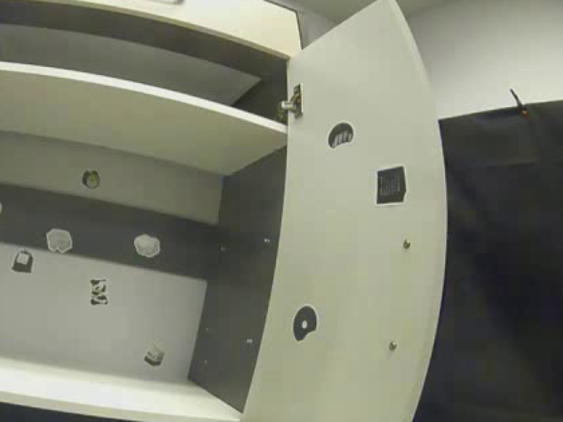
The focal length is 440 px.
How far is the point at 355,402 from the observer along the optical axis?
0.354 m

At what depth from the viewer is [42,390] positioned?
1.305 ft

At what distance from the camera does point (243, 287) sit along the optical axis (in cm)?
65.6

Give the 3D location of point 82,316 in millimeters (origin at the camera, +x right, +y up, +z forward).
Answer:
(-339, -206, 654)

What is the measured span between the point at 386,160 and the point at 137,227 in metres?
0.495

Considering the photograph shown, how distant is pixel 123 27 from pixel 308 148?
35.4 cm

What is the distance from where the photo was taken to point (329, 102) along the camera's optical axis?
55.1 cm

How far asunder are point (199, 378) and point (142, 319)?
0.521ft

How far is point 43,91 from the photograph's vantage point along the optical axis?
532mm

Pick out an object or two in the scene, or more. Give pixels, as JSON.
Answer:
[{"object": "white cabinet", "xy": [70, 386]}]

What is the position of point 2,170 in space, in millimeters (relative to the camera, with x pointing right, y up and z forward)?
(-481, 104, 648)

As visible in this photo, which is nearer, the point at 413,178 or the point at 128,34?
the point at 413,178

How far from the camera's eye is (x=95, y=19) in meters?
0.582

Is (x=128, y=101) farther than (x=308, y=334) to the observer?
Yes

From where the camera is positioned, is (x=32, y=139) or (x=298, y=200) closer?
(x=298, y=200)

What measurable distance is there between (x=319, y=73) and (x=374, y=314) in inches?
14.73

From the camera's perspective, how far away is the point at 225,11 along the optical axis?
64.0cm

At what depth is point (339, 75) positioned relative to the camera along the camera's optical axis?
54.0 centimetres
